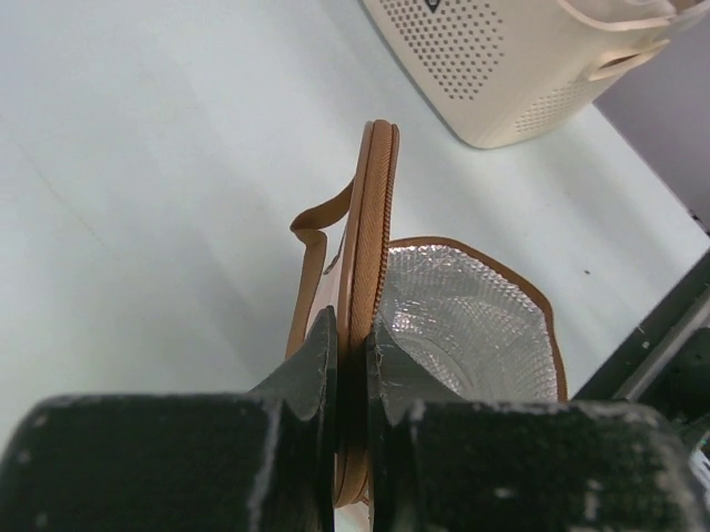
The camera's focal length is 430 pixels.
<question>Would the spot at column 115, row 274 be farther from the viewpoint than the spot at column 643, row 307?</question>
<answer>No</answer>
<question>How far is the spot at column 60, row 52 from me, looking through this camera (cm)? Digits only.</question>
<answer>42.1</answer>
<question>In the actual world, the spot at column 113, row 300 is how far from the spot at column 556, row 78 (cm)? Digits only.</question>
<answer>45.0</answer>
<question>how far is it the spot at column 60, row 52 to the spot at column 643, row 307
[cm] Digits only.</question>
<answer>69.5</answer>
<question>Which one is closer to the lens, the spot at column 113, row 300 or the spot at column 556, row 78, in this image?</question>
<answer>spot at column 113, row 300</answer>
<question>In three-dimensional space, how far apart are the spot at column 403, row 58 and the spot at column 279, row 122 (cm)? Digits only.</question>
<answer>18.4</answer>
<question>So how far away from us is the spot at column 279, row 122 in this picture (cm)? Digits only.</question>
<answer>46.5</answer>
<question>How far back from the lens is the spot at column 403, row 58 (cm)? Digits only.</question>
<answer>52.9</answer>
